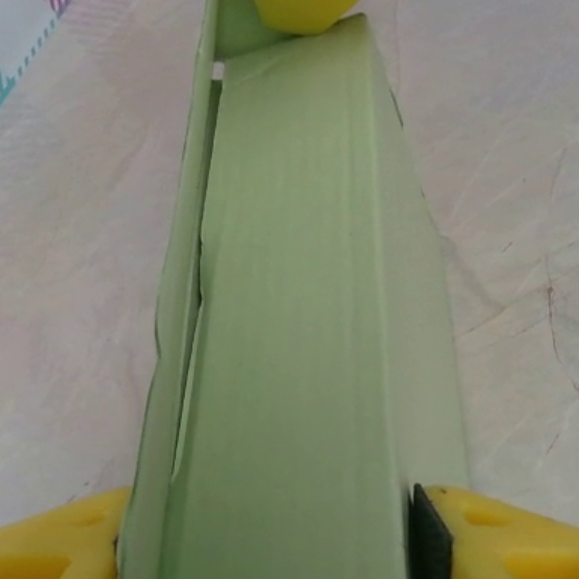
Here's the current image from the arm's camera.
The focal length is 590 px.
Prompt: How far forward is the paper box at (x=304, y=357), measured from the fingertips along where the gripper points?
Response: around 12 mm

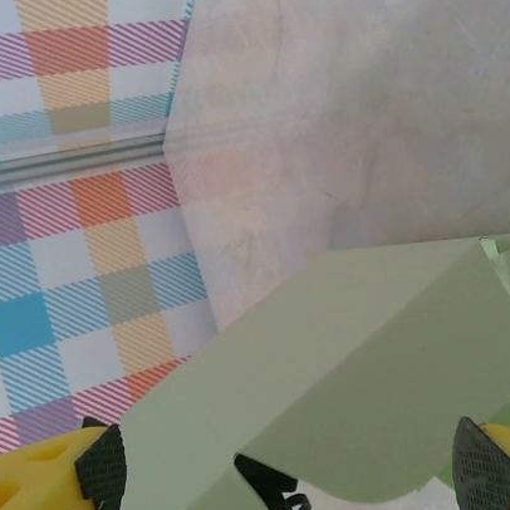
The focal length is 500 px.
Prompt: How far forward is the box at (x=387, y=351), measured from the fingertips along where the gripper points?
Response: around 49 mm

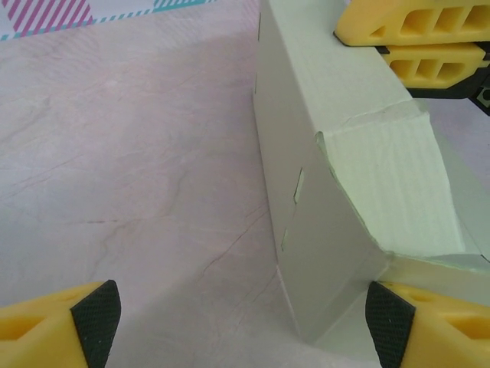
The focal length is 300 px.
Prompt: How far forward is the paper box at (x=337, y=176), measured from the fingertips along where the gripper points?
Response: around 19 mm

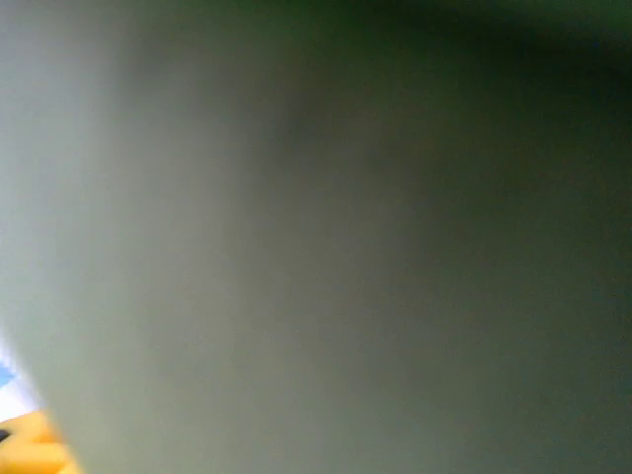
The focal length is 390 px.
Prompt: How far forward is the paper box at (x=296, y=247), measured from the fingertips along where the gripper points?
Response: around 70 mm

